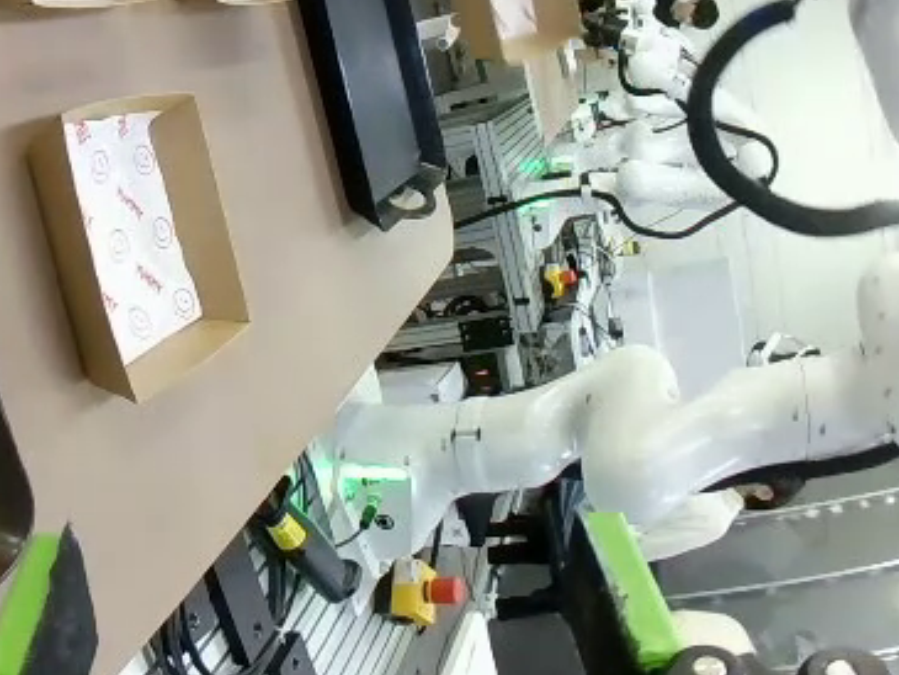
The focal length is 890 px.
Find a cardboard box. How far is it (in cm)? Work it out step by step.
Location: (193, 235)
Endpoints: (105, 103), (176, 380)
Size in pixels = √((176 - 105)² + (380 - 103)²) = 286 px
True size ≈ 15.5 cm
Distance = focal length × true size / size in pixels = 890 × 15.5 / 286 = 48.2 cm
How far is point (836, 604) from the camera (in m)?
3.408
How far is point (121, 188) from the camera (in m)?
0.480
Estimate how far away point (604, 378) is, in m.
0.938
